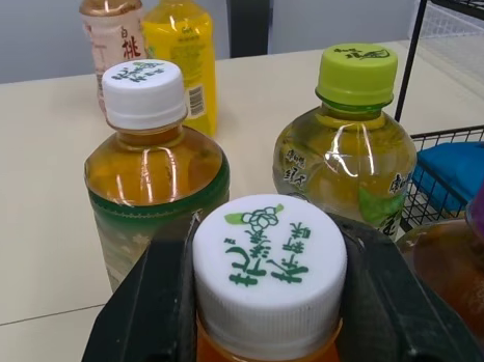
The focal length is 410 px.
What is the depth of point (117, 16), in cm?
37.7
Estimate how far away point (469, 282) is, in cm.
10.5
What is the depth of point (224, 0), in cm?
69.3
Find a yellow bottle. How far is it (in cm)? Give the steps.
Pixel: (178, 28)
Opposite edges: (147, 53), (213, 49)
Size in pixels = √((213 - 147)² + (53 - 49)²) = 66 px
Actual size ≈ 5.5 cm
Depth = focal length · actual size / size in pixels = 410 · 5.5 / 66 = 34.2 cm
